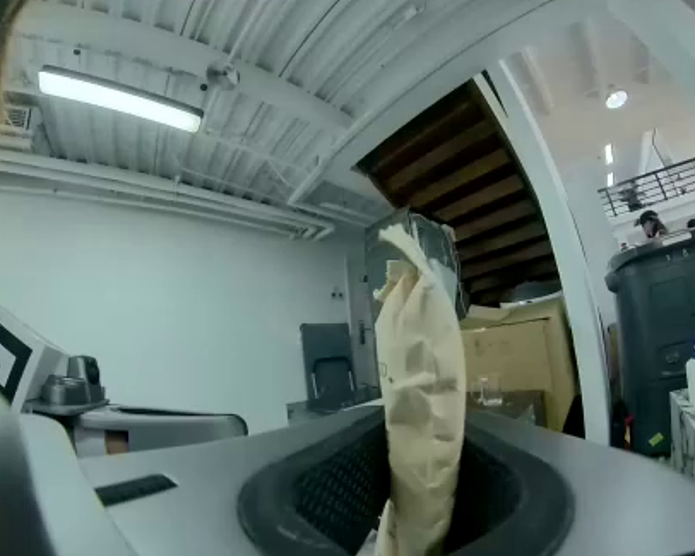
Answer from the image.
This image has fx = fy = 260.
Measured from the camera, the surface at column 392, row 221 is 1.8 m away.
Measured from the camera, the surface at column 519, row 166 is 1.7 m away.
Measured from the camera, the surface at column 262, row 286 is 3.0 m away.
Measured from the camera, the surface at column 221, row 346 is 2.6 m away.
